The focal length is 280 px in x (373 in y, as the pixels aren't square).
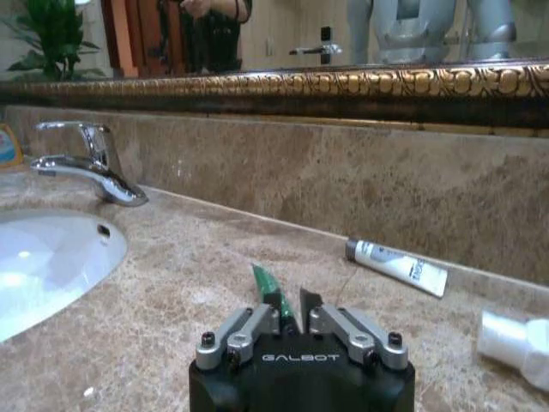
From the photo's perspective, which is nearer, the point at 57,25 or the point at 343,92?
the point at 343,92

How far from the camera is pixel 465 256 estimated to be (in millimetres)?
334

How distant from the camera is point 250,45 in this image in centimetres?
222.0

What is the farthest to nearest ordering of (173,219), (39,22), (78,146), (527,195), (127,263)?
(39,22), (78,146), (173,219), (127,263), (527,195)

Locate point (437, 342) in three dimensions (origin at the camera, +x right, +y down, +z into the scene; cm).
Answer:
(14.2, 8.8, 24.7)

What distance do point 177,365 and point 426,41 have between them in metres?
1.152

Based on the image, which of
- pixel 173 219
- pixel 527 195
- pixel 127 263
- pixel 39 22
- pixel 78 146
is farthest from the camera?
pixel 39 22

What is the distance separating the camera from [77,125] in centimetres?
50.4

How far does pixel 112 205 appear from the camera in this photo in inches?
21.10

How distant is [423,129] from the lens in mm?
332

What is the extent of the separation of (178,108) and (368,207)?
0.363 meters

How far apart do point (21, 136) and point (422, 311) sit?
110.5 centimetres

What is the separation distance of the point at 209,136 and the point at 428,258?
0.370m

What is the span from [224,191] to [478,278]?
382 mm

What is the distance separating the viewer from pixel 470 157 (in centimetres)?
31.4

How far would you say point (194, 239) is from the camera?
0.416 meters

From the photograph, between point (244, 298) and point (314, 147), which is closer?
point (244, 298)

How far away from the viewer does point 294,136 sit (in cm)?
41.4

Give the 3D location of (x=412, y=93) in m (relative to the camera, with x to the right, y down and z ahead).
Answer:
(0.156, -0.102, 0.324)

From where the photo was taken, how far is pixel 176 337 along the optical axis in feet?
0.842

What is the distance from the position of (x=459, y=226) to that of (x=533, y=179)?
0.248 feet

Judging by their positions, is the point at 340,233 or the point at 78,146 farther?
the point at 78,146

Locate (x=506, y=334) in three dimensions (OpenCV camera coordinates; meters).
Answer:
(0.177, 0.071, 0.215)
